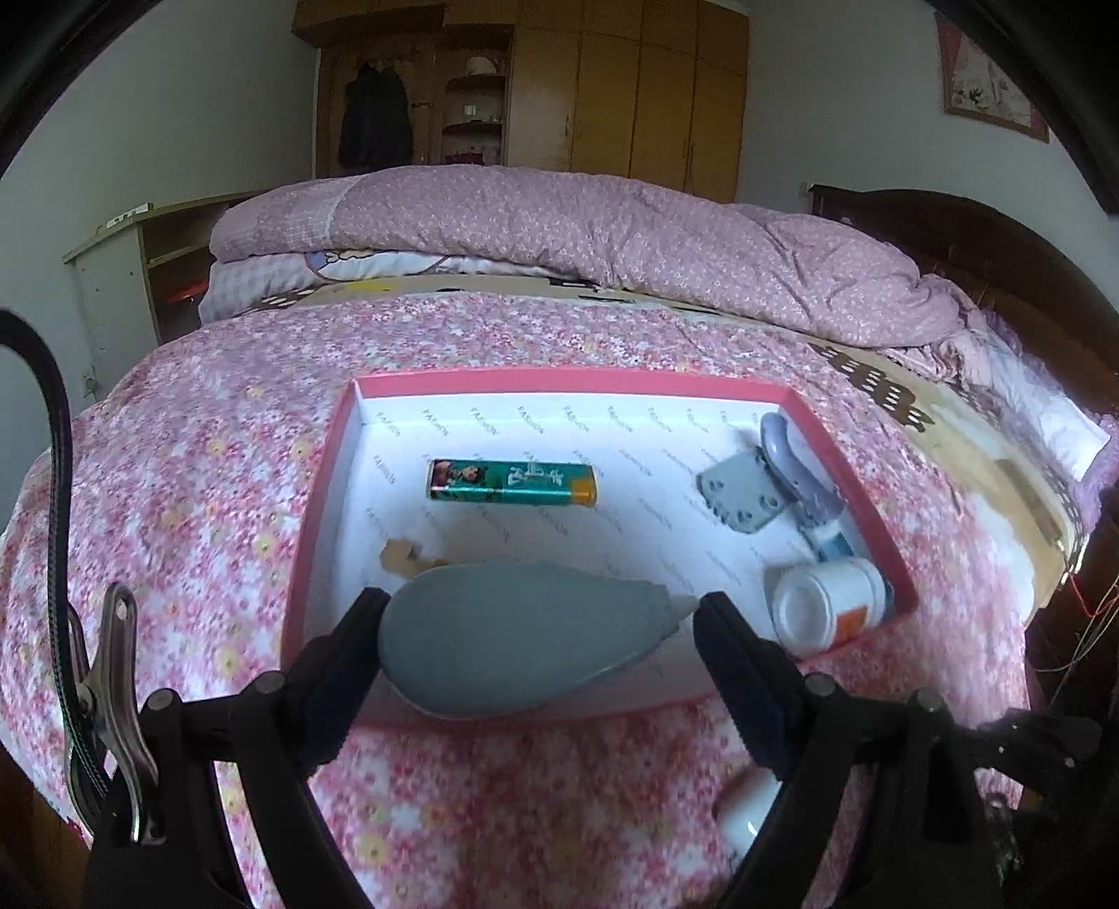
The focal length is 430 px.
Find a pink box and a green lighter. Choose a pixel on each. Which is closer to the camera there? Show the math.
Pink box: at (326, 489), depth: about 17.5 cm
Green lighter: at (512, 482), depth: about 20.1 cm
Compare the depths: 17.5 < 20.1
Closer: pink box
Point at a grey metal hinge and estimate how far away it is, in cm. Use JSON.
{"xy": [740, 493], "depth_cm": 21.9}
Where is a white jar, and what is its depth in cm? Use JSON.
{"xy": [829, 604], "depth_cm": 13.9}
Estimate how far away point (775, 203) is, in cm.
196.6
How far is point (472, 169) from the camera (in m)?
0.657
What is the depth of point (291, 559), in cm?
17.3
